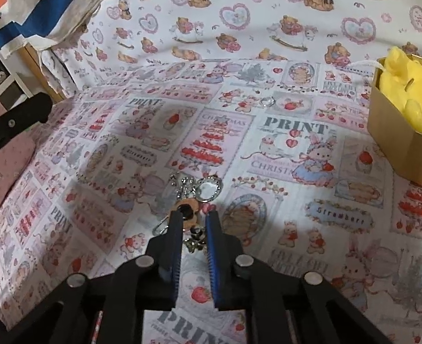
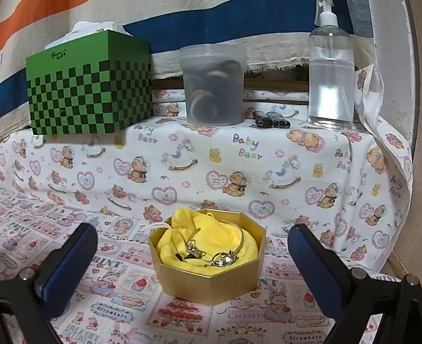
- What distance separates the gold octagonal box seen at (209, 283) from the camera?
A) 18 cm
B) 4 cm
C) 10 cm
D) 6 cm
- A
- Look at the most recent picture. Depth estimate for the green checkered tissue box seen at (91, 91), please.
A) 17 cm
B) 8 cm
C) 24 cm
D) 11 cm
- C
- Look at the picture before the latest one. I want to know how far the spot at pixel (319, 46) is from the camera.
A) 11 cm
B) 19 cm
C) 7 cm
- B
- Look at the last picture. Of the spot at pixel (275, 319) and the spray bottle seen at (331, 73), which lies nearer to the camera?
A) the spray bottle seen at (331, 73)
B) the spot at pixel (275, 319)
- B
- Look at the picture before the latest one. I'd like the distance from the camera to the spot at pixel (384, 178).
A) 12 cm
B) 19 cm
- A
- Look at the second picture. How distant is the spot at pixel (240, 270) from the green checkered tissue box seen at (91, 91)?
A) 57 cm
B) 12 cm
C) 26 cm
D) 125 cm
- C
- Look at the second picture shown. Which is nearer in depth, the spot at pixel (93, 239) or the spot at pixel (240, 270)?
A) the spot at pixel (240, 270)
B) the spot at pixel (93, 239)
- B
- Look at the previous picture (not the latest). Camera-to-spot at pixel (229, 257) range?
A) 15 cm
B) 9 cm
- B
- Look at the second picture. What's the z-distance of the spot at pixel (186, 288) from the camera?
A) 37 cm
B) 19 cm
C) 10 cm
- B
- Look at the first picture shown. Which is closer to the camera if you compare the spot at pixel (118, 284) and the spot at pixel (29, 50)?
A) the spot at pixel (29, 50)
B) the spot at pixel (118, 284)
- B
